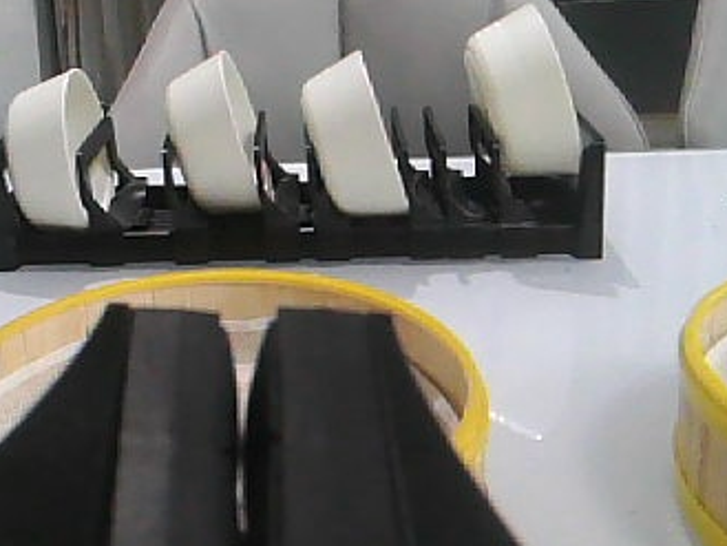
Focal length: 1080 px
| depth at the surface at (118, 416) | 9.3 cm. |
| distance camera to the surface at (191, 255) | 71.7 cm. |
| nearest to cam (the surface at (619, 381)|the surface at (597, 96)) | The surface at (619, 381). |
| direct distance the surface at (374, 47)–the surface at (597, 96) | 22.0 cm. |
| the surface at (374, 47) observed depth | 105.8 cm. |
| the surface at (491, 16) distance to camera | 102.9 cm. |
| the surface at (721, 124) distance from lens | 100.9 cm. |
